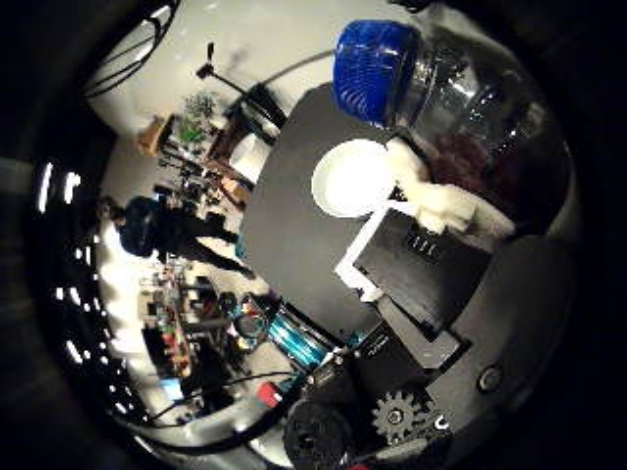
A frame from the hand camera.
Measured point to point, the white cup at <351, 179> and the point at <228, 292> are 111.8 inches apart.
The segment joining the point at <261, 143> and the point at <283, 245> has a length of 37.7 inches.
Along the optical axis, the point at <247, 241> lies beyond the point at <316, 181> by 7.8 inches.
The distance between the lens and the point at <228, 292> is 92.3 inches.
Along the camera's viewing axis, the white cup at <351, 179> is 14.2 inches out.
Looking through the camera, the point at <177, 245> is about 43.5 inches away.
